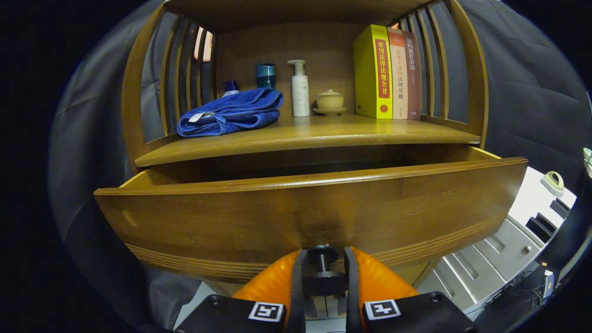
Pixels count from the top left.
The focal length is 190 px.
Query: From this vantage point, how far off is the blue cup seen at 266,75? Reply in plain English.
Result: From the lens, the blue cup seen at 266,75 is about 18.7 inches away.
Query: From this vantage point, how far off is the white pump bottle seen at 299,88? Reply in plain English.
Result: From the lens, the white pump bottle seen at 299,88 is about 19.4 inches away.
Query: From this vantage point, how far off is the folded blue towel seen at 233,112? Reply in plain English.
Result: From the lens, the folded blue towel seen at 233,112 is about 12.2 inches away.
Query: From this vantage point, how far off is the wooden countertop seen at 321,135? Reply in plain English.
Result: From the lens, the wooden countertop seen at 321,135 is about 9.1 inches away.
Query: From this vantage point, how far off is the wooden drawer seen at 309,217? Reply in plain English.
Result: From the lens, the wooden drawer seen at 309,217 is about 5.0 inches away.
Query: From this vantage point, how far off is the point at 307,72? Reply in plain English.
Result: From the lens, the point at 307,72 is about 20.1 inches away.
